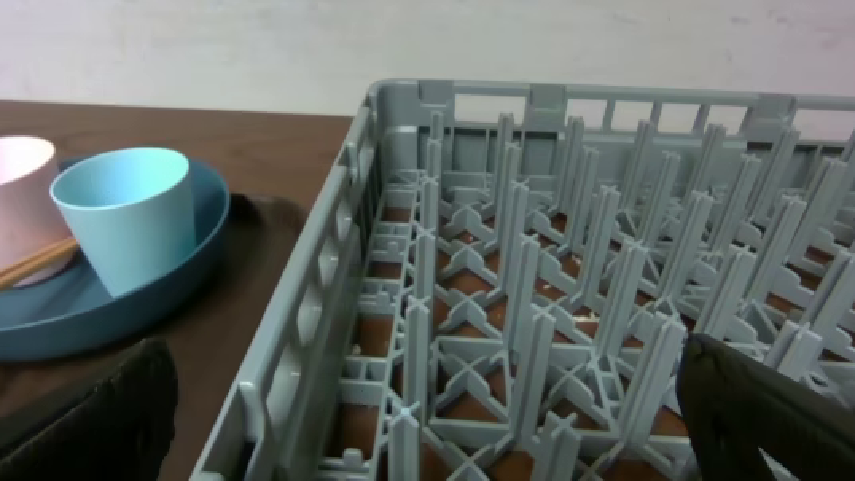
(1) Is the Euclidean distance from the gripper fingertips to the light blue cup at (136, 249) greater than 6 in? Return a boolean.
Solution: True
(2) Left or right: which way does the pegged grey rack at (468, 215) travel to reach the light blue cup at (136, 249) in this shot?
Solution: left
